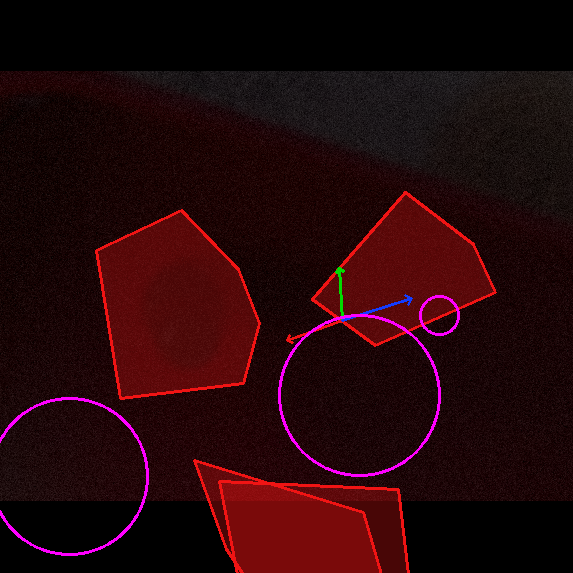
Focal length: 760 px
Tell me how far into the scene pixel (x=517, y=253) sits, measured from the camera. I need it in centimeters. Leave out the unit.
15.5
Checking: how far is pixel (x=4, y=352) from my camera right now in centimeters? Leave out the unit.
14.1
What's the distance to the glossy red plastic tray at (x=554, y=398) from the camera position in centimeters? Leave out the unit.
16.3
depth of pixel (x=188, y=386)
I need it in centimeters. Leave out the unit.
14.9
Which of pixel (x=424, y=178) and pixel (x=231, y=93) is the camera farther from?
pixel (x=231, y=93)
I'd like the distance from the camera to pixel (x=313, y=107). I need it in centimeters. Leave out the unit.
14.5
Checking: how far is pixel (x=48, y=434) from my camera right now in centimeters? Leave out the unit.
14.6
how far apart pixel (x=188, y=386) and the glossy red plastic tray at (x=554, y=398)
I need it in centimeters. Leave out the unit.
7.5
